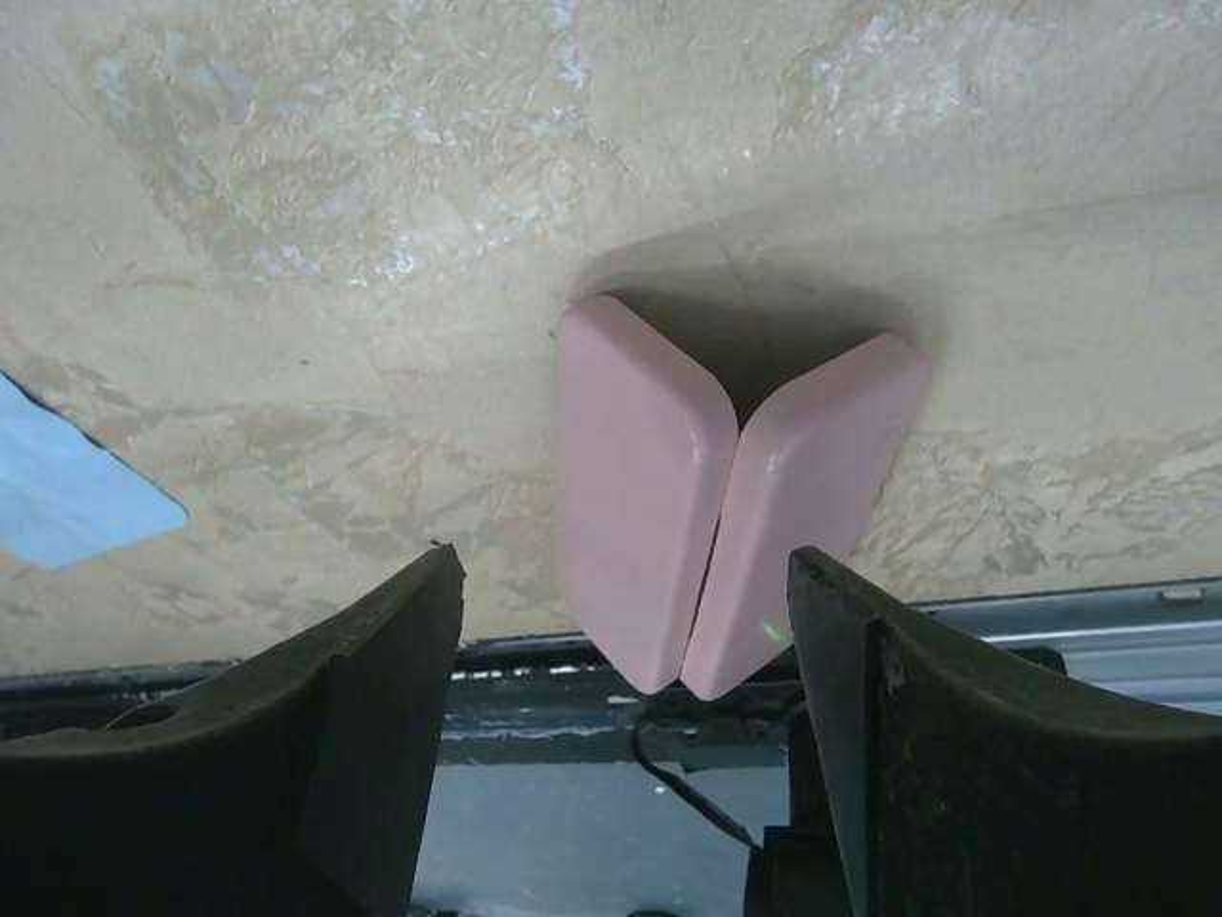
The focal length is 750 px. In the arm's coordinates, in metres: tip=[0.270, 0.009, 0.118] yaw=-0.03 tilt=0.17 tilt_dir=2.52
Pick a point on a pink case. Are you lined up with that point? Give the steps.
Pink case: at (646, 425)
Spot straight below the gripper: (670, 265)
Error right in the picture ≈ -0.002 m
Error up in the picture ≈ -0.025 m
Picture right, in the arm's axes = (cos(yaw), sin(yaw)) = (cos(-0.03), sin(-0.03)) = (1.000, -0.030)
Picture up, in the arm's axes = (-sin(yaw), cos(yaw)) = (0.030, 1.000)
Move = error right × picture right + error up × picture up = -0.002 × (1.000, -0.030) + (-0.025) × (0.030, 1.000) = (-0.003, -0.025) m
Target = tip + move = (0.270, 0.009) + (-0.003, -0.025) = (0.267, -0.016) m
Length of the move = √((-0.003)² + (-0.025)²) = 0.025 m
Lined up (within 0.02 m)? 0.025 ≥ 0.02, so no
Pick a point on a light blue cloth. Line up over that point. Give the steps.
Light blue cloth: at (73, 505)
Spot straight below the gripper: (670, 265)
Error right in the picture ≈ -0.285 m
Error up in the picture ≈ -0.149 m
Picture right, in the arm's axes = (cos(yaw), sin(yaw)) = (cos(-0.03), sin(-0.03)) = (1.000, -0.030)
Picture up, in the arm's axes = (-sin(yaw), cos(yaw)) = (0.030, 1.000)
Move = error right × picture right + error up × picture up = -0.285 × (1.000, -0.030) + (-0.149) × (0.030, 1.000) = (-0.289, -0.140) m
Target = tip + move = (0.270, 0.009) + (-0.289, -0.140) = (-0.019, -0.131) m
Length of the move = √((-0.289)² + (-0.140)²) = 0.321 m
Lined up before the move (within 0.02 m)? 0.321 ≥ 0.02, so no
